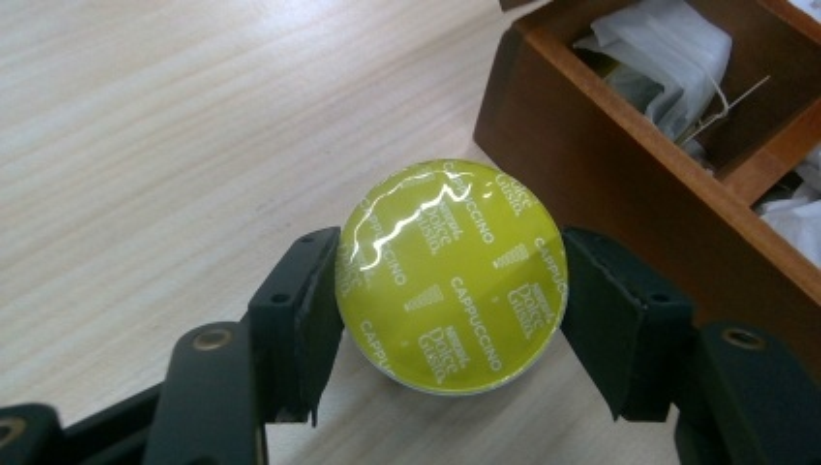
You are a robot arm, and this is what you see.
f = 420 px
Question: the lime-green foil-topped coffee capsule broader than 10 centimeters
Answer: no

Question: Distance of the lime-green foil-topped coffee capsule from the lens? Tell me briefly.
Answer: Measured from the camera, the lime-green foil-topped coffee capsule is 8 centimeters away.

